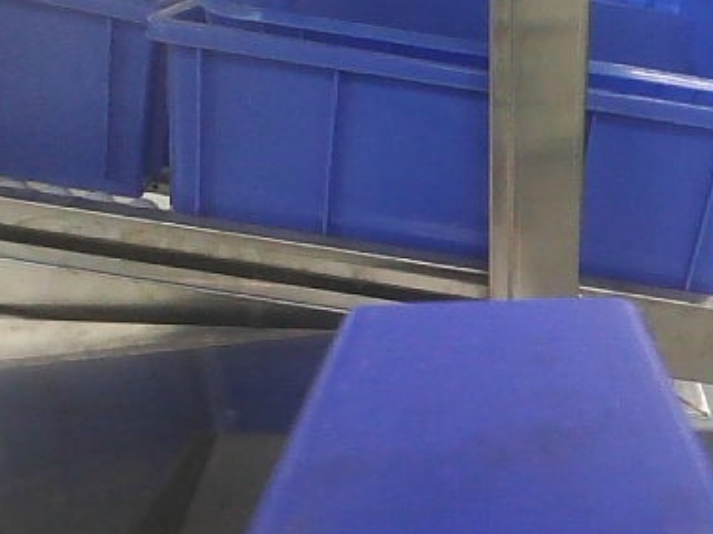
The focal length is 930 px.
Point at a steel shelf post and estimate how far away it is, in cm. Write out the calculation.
Location: (540, 46)
Edges: (489, 58), (587, 58)
Apparent span = 587 − 489 = 98 px
Actual span ≈ 6.7 cm
Distance from the camera = focal length × actual span ÷ apparent span = 930 × 6.7 ÷ 98 = 63.6 cm
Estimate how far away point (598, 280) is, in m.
0.743
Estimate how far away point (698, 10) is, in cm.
97.2
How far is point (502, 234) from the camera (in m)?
0.686
